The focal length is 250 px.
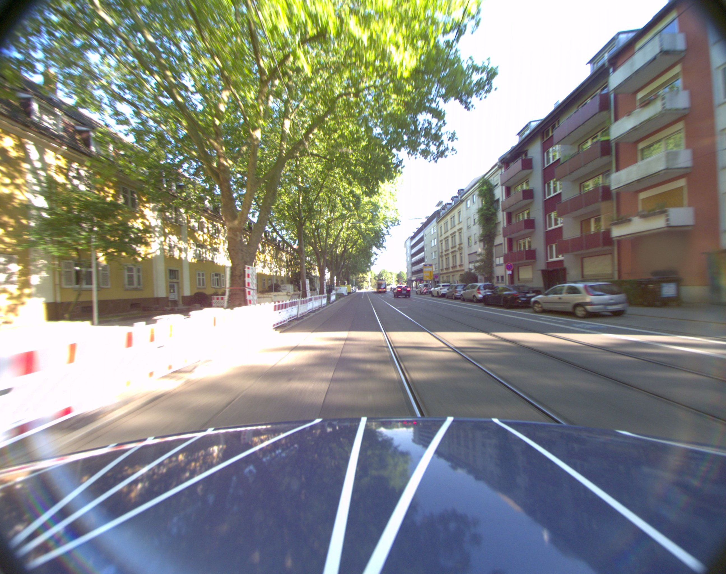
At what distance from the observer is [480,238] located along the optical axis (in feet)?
111

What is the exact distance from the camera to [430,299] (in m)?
29.6

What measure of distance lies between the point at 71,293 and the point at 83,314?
4.82 feet

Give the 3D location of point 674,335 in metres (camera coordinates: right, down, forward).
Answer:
(9.03, 1.32, 7.42)

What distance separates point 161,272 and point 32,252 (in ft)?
26.7

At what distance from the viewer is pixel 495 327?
967 cm

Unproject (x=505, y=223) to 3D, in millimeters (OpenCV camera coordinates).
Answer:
(15380, -7236, 27879)

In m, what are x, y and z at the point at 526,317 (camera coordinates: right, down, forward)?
(7.90, 1.35, 12.45)

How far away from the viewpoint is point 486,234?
3045 centimetres

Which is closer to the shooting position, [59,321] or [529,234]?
[59,321]

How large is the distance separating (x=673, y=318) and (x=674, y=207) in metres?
7.10

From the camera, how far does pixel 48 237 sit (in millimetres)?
12052

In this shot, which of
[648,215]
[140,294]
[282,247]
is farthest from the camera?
[282,247]

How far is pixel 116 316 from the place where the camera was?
670 inches

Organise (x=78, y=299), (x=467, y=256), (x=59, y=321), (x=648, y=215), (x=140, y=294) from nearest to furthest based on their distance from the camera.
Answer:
1. (x=648, y=215)
2. (x=59, y=321)
3. (x=78, y=299)
4. (x=140, y=294)
5. (x=467, y=256)

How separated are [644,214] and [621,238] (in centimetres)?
169

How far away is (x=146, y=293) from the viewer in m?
19.8

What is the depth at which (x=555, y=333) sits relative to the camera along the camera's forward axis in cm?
825

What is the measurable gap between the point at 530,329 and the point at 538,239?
18.4 meters

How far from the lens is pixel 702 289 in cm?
1175

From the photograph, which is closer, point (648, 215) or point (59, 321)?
point (648, 215)

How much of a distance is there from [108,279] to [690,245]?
108 ft

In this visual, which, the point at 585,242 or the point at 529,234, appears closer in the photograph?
the point at 585,242
